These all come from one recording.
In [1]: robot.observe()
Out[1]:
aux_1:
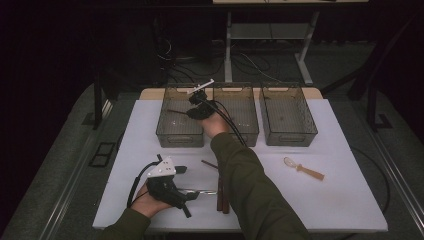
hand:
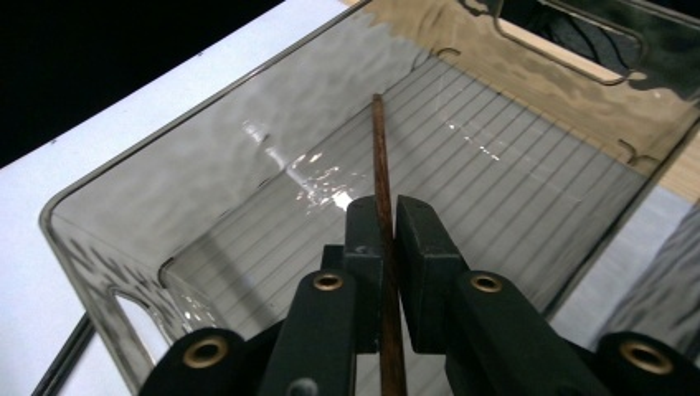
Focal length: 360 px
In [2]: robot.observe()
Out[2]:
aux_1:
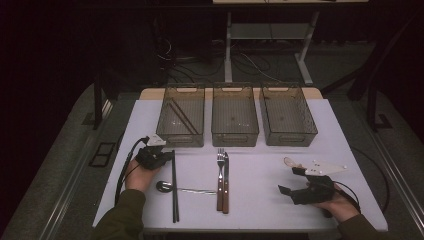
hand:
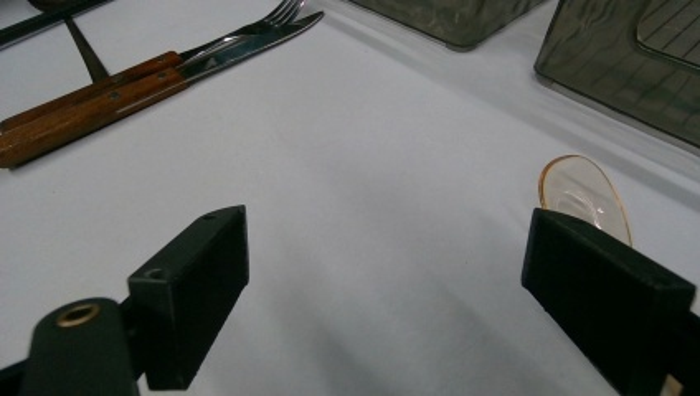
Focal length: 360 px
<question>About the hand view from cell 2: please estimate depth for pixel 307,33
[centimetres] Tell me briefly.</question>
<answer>23.7 cm or so.</answer>
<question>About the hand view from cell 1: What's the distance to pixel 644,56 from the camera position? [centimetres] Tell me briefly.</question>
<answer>18.0 cm from the camera.</answer>
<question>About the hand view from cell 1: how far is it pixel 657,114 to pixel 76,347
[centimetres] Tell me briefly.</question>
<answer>Just about 32.6 cm.</answer>
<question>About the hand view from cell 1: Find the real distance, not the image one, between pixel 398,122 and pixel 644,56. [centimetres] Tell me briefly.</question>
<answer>approx 13.2 cm</answer>
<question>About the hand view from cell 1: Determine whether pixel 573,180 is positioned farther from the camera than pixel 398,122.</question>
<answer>no</answer>
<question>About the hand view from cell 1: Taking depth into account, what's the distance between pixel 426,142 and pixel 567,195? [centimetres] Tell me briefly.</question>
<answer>Best guess: 8.5 cm.</answer>
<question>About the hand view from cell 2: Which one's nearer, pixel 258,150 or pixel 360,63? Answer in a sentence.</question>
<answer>Pixel 258,150 is closest.</answer>
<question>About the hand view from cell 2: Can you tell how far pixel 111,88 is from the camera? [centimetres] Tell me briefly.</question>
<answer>19.9 cm.</answer>
